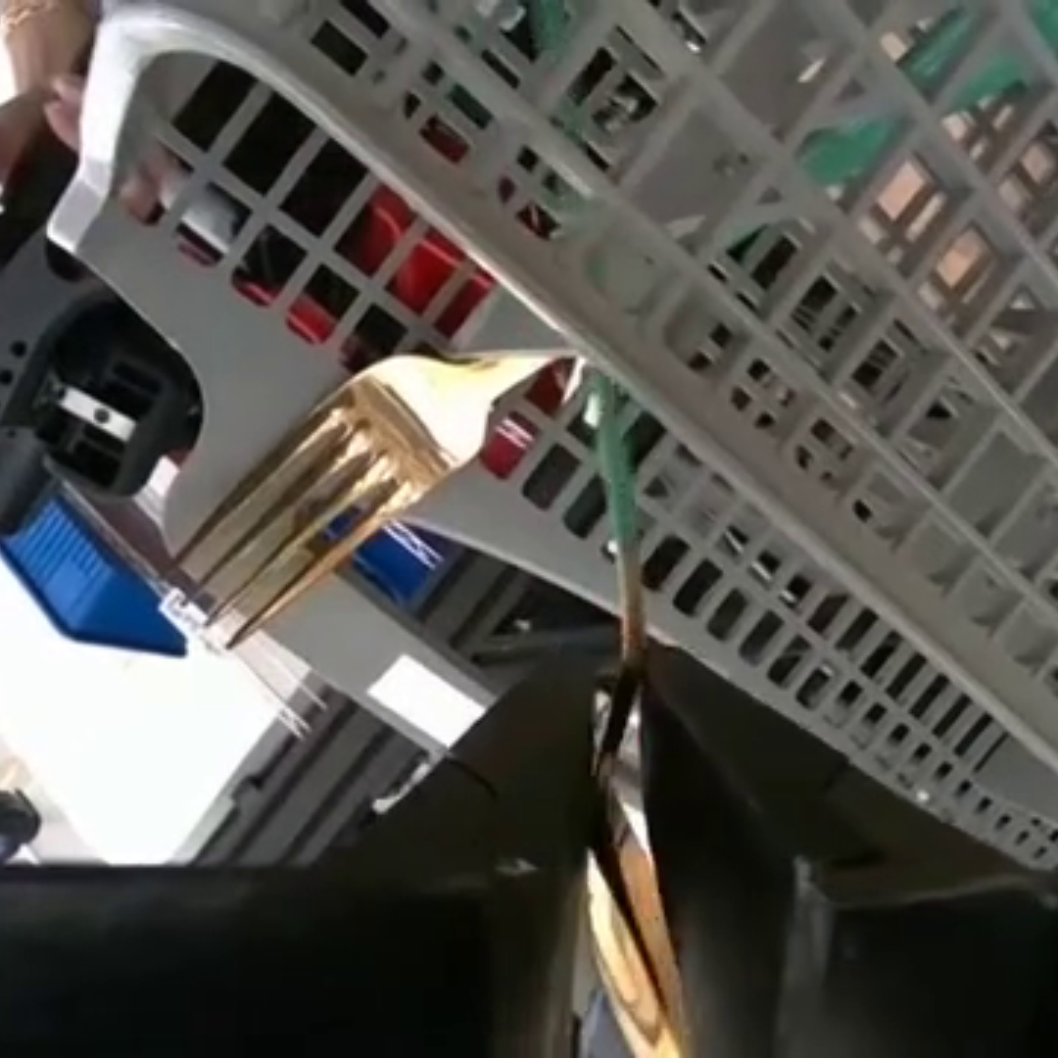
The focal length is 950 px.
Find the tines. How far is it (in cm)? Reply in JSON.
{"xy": [283, 530], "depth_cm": 17.2}
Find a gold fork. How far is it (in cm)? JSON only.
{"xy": [360, 468], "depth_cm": 16.8}
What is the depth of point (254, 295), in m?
0.161
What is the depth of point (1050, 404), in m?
0.129
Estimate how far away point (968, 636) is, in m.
0.130
